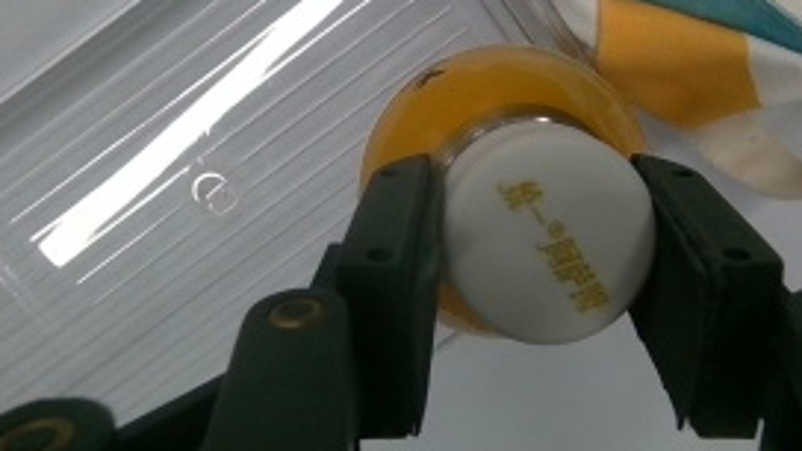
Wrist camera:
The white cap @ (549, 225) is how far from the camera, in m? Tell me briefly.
The white cap @ (549, 225) sits 0.091 meters from the camera.
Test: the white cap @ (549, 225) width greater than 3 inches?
no
